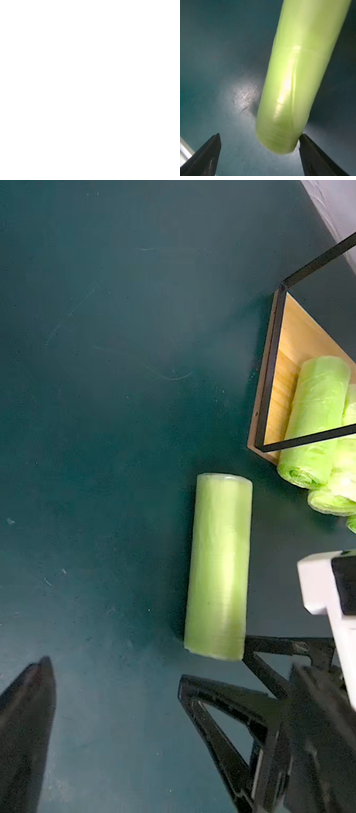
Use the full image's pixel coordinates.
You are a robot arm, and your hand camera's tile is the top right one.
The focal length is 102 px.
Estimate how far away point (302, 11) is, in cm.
7.1
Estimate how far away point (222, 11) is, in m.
0.139
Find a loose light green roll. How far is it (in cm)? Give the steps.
Location: (298, 73)
Opposite edges: (270, 58), (323, 77)
Size in pixels = √((323 - 270)² + (77 - 58)²) = 56 px
Physical size ≈ 4.5 cm
Depth = focal length · physical size / size in pixels = 102 · 4.5 / 56 = 8.2 cm
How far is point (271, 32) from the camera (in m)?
0.124
